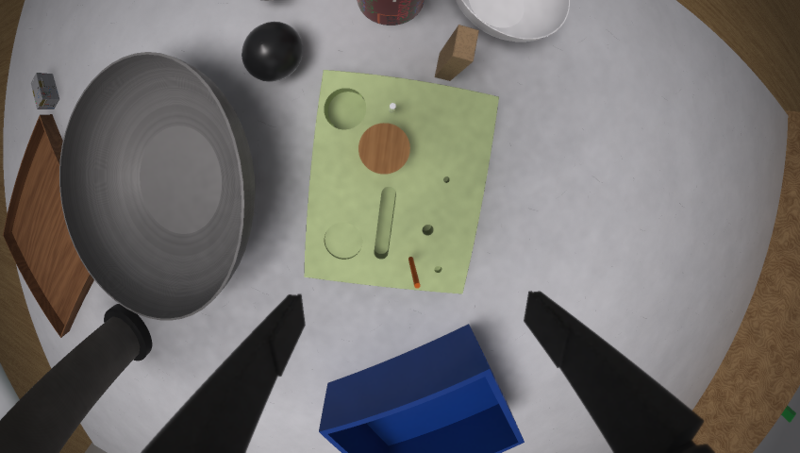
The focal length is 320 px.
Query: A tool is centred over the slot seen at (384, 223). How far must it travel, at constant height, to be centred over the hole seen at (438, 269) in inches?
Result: 2.7
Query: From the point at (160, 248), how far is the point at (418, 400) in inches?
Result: 13.0
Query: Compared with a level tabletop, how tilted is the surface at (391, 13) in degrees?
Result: 90
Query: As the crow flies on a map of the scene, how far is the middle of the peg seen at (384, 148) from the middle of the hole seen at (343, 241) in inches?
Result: 3.7
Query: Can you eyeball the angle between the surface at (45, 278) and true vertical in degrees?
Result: 90
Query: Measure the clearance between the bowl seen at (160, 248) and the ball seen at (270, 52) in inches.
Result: 1.2
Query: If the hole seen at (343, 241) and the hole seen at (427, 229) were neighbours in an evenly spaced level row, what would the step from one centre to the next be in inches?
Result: 3.1
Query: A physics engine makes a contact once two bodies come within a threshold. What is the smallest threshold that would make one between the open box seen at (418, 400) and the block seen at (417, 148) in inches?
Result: 2.2
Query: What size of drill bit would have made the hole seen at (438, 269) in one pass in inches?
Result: 0.3
